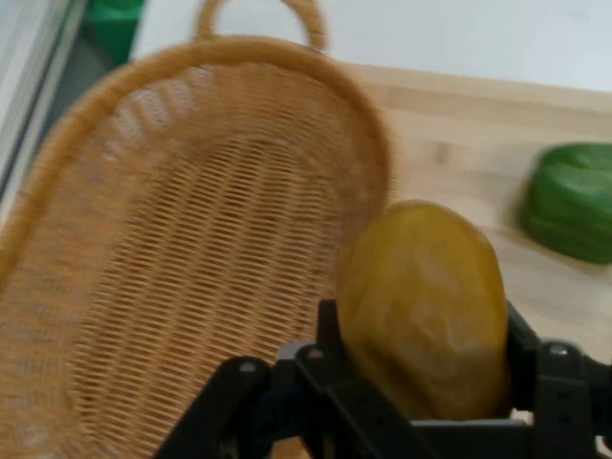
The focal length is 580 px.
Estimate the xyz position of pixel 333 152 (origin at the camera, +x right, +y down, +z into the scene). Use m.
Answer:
(0.021, -0.059, 0.446)

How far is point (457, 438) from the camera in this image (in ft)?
0.356

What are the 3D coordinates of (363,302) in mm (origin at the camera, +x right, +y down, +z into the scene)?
(15, 19, 151)

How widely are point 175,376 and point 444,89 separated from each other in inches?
12.44

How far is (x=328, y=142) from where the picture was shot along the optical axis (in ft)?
1.469

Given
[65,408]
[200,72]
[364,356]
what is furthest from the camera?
[200,72]

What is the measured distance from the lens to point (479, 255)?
156 millimetres

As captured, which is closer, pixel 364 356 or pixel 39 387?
pixel 364 356

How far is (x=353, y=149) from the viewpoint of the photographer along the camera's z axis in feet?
1.421

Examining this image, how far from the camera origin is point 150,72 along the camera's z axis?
442 millimetres

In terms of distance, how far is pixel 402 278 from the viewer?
0.148 meters

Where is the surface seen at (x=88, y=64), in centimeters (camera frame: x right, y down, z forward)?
(-27.6, -20.9, 74.0)

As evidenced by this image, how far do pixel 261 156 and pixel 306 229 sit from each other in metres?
0.077

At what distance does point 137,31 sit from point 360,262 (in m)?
0.648

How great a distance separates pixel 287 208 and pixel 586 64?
0.910 ft

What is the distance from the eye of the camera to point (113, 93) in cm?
43.7

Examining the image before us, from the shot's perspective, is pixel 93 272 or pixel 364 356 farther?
pixel 93 272

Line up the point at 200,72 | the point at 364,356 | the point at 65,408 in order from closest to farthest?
the point at 364,356, the point at 65,408, the point at 200,72

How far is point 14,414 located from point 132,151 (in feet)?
0.690

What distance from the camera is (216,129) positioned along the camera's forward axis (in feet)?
1.580

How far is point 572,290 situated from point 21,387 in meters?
0.382

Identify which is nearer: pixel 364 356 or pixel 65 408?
pixel 364 356

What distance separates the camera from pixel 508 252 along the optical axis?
1.377 feet
